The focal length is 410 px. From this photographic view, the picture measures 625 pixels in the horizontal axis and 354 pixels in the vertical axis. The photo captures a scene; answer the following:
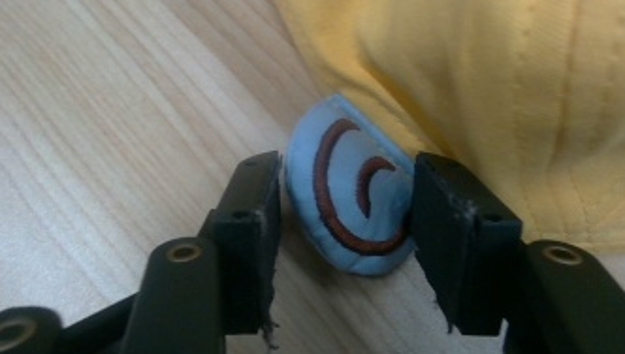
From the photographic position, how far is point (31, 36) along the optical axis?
0.394 feet

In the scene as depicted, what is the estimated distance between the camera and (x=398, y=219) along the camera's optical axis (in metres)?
0.091

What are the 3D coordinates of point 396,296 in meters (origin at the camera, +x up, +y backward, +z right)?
(-0.032, -0.111, 0.022)

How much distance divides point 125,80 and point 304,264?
0.247 feet

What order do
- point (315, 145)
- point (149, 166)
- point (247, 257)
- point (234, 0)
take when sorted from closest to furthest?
point (247, 257), point (315, 145), point (149, 166), point (234, 0)

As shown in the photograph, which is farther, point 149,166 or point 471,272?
point 149,166

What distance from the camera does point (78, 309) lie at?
9.9cm

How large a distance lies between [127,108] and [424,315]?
0.101 metres

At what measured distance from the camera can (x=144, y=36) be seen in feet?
0.410

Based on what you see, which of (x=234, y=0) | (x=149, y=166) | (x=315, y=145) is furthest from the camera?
(x=234, y=0)

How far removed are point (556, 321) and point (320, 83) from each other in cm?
9.0

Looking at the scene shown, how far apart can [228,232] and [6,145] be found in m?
0.081

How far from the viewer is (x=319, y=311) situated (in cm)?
10.7

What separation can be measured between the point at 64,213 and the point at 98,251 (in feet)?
0.045

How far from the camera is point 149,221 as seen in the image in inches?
4.24

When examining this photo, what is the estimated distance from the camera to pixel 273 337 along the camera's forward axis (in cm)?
10.3

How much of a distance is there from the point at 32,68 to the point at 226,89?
0.056 meters

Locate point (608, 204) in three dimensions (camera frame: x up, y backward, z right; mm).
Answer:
(-7, -105, 76)

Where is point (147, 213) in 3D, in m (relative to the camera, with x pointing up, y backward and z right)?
(-0.010, -0.108, -0.044)

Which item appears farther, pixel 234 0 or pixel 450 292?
pixel 234 0

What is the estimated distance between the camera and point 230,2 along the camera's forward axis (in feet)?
0.437

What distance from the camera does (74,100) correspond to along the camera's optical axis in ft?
0.379
